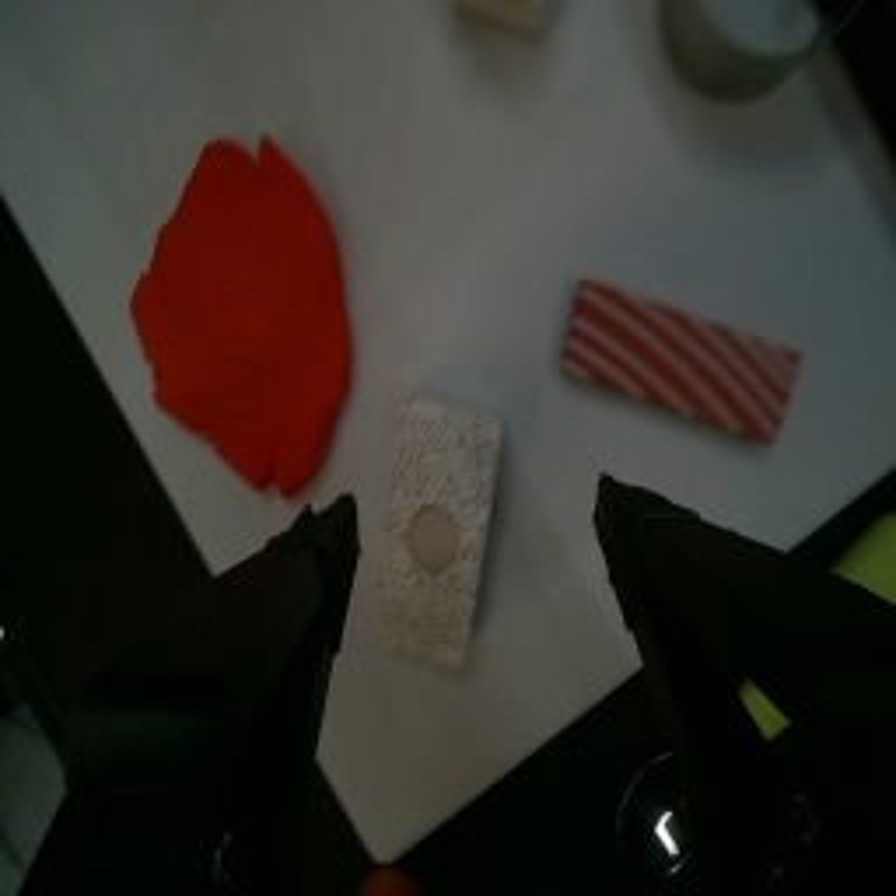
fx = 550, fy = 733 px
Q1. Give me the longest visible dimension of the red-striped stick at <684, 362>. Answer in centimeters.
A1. 7.6 centimeters

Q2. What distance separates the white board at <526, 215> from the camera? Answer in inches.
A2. 7.9 inches

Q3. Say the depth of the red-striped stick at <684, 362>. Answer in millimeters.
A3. 186 millimeters

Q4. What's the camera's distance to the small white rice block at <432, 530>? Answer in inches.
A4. 7.8 inches

